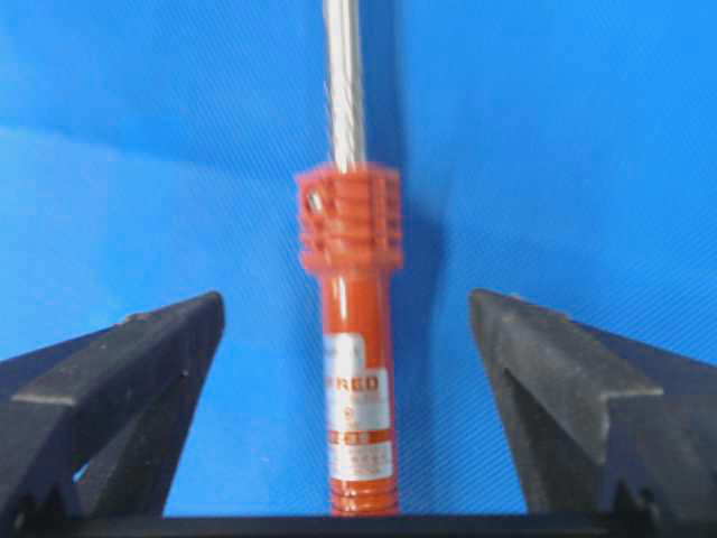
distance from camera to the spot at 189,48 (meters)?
0.181

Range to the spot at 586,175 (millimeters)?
164

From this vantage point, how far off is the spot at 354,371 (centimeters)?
14.6

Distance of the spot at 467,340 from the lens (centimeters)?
16.6

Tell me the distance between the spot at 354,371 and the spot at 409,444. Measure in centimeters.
3.0

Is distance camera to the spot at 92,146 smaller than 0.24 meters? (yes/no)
yes

